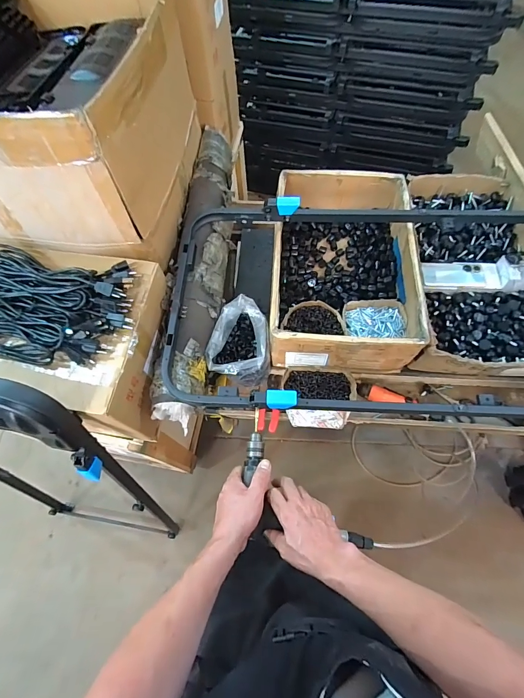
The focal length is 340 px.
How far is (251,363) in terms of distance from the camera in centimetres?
78.5

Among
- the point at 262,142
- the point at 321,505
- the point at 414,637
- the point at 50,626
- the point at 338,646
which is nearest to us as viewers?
the point at 338,646

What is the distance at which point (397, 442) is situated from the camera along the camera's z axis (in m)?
1.473

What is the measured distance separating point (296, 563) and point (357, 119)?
166.2 cm

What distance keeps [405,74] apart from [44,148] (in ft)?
4.520

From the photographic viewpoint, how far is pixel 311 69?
135.7cm

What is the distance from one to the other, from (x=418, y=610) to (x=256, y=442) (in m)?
0.325

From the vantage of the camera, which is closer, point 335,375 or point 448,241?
point 335,375

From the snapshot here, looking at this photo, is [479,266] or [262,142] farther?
[262,142]

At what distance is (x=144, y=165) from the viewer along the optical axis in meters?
0.685

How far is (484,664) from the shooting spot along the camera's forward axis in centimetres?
34.0

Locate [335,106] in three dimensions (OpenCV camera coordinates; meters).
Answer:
(0.311, -1.021, 1.447)

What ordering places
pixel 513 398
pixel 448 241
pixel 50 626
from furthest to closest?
pixel 50 626 → pixel 448 241 → pixel 513 398

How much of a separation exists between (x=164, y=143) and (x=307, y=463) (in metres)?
1.260

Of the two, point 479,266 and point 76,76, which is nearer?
point 76,76

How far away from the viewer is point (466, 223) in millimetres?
1029

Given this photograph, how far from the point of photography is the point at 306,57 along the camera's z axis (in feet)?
4.353

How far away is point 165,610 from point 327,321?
66.8 centimetres

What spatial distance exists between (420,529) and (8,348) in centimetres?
134.3

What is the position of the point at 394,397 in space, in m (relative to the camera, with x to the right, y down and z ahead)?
(0.330, 0.122, 0.856)

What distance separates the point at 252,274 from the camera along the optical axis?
3.492 ft

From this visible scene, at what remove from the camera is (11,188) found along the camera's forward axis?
630mm

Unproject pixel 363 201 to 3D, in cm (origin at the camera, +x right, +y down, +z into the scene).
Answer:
(30.7, -44.4, 103.6)
